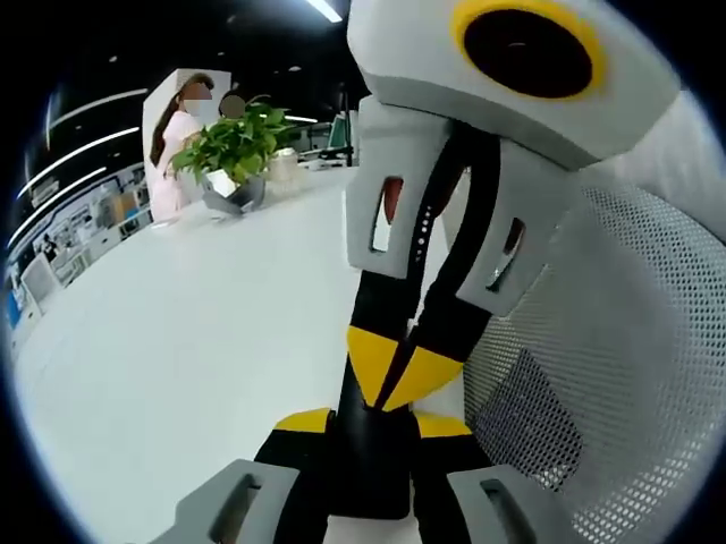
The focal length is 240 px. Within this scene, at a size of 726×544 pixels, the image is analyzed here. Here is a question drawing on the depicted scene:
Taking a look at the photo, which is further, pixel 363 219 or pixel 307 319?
pixel 307 319

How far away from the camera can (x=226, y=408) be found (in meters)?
0.121

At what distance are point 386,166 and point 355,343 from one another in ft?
0.215

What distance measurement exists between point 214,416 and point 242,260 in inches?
9.14

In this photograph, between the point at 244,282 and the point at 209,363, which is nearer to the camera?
the point at 209,363

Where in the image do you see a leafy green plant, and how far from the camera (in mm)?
(233, 142), 434 mm

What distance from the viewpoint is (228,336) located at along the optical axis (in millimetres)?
175

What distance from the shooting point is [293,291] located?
0.749 ft

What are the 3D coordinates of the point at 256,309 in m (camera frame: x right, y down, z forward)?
(-0.111, 0.016, 0.205)

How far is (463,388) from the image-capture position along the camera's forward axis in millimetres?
138

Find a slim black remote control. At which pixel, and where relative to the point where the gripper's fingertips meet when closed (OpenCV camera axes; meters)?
(369, 465), offset (0.000, 0.020, -0.044)

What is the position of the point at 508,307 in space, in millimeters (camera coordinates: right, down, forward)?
(48, 5, 77)

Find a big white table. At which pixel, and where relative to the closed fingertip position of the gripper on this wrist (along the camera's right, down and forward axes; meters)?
[204, 340], offset (-0.147, -0.009, 0.044)

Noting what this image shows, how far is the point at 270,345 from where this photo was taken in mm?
170

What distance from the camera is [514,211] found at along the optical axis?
6.4 centimetres

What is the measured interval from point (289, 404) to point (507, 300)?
13.1cm

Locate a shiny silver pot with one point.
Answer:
[233, 195]

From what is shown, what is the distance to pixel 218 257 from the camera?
0.990ft

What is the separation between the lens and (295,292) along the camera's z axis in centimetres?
22.7

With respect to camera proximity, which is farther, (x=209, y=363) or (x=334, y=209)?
(x=334, y=209)
